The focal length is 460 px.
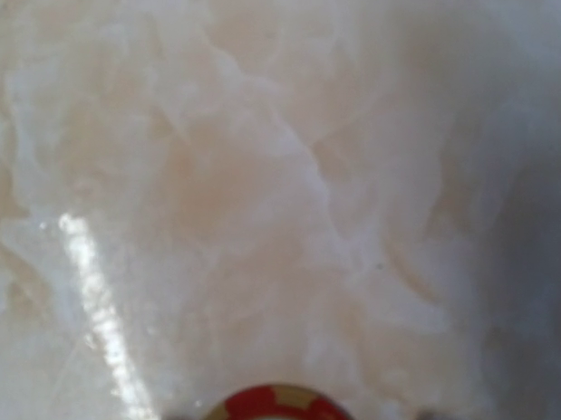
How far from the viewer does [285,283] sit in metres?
0.100

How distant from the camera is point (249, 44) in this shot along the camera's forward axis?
108 mm

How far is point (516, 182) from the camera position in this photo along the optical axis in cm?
10.1

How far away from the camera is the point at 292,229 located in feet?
0.334

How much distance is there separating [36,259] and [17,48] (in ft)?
0.189

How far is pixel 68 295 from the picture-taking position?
0.102 m

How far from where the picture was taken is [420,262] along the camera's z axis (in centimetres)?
10.0

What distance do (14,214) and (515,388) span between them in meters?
0.126

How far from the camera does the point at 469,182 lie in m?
0.102

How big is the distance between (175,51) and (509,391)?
11.3cm

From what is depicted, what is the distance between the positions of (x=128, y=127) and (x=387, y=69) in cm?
6.3

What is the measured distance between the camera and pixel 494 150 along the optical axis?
0.102 m

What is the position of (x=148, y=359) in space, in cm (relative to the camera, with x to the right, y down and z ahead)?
(-3.0, 3.4, 9.9)

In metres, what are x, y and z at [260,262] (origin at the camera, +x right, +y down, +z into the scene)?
(-0.004, 0.012, 0.101)

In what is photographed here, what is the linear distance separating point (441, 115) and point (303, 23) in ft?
0.131

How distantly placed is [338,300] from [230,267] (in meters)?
0.025

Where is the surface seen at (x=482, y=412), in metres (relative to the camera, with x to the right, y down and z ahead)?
(0.046, 0.046, 0.095)

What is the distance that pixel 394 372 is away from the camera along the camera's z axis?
0.097 m
